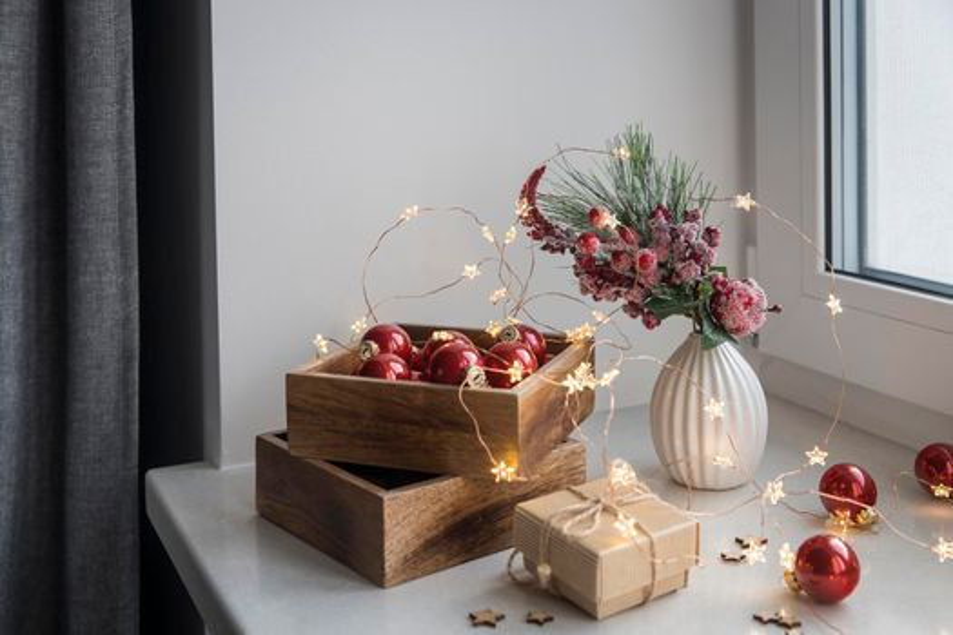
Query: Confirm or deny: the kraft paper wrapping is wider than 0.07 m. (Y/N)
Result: Y
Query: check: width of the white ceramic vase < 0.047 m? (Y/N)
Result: N
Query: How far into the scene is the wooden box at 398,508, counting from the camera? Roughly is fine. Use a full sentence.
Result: The camera sees the wooden box at 398,508 at a depth of 1.5 m.
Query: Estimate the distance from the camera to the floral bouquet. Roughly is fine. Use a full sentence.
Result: Measured from the camera, the floral bouquet is 1.6 m away.
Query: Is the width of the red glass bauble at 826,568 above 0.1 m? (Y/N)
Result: N
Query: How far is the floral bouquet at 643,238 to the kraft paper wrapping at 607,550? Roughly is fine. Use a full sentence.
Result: In the real scene, the floral bouquet at 643,238 and the kraft paper wrapping at 607,550 are separated by 0.3 m, point to point.
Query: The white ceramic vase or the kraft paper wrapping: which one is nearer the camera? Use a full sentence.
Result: In this photo, of the white ceramic vase and the kraft paper wrapping, the one closer to the camera is the kraft paper wrapping.
